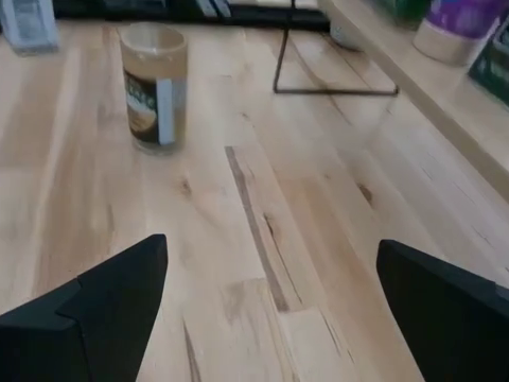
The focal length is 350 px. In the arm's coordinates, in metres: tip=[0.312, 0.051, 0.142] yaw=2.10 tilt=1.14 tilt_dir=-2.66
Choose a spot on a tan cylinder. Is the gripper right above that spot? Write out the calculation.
Tan cylinder: at (154, 86)
Going straight down, the gripper lands: below the image
Gap right in the image ~ -0.082 m
Gap up in the image ~ 0.215 m
Image right, in the arm's axes = (cos(yaw), sin(yaw)) = (cos(2.10), sin(2.10)) = (-0.505, 0.863)
Image up, in the arm's axes = (-sin(yaw), cos(yaw)) = (-0.863, -0.505)
Move = gap right * image right + gap up * image up = -0.082 * (-0.505, 0.863) + 0.215 * (-0.863, -0.505) = (-0.144, -0.179) m
Target = tip + move = (0.312, 0.051) + (-0.144, -0.179) = (0.168, -0.128) m
Distance to move = sqrt((-0.144)**2 + (-0.179)**2) = 0.230 m
Lined up (within 0.02 m)? 0.230 >= 0.02, so no
